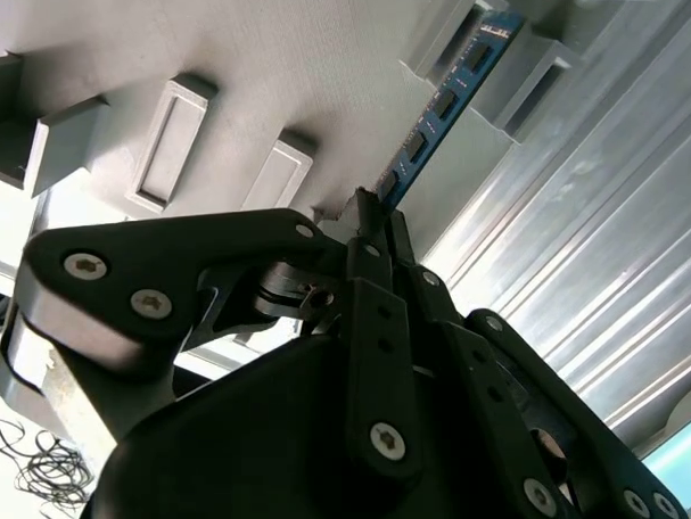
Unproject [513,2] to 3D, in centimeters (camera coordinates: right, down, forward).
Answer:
(6.4, -9.7, 16.9)

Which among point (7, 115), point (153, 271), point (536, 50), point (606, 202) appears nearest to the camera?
point (153, 271)

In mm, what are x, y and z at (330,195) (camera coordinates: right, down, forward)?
(-7, -30, 209)

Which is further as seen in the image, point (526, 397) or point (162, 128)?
point (162, 128)

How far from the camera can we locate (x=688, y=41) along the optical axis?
0.180 metres

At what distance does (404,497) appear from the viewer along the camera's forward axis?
6.5cm

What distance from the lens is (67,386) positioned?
0.230 feet

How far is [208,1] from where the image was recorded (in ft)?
0.550

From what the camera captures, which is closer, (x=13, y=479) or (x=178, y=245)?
(x=178, y=245)

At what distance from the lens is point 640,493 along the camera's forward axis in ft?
0.277

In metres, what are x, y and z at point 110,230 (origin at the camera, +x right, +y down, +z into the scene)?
(-0.044, -0.006, 0.085)

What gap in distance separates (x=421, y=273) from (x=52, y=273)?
92 millimetres

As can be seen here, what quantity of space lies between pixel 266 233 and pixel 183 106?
0.335 ft

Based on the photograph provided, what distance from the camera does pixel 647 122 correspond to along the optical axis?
19.7 centimetres

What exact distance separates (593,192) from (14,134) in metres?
0.260

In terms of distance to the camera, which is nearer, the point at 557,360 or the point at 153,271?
the point at 153,271

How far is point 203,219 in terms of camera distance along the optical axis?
0.102 metres

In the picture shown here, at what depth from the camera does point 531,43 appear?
6.69 inches

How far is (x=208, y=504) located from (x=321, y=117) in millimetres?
164

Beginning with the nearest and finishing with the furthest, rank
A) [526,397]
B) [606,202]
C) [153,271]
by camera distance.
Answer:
[153,271] → [526,397] → [606,202]

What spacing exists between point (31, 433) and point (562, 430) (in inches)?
68.99

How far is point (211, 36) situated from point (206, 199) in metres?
0.071

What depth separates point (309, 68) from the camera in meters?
0.180
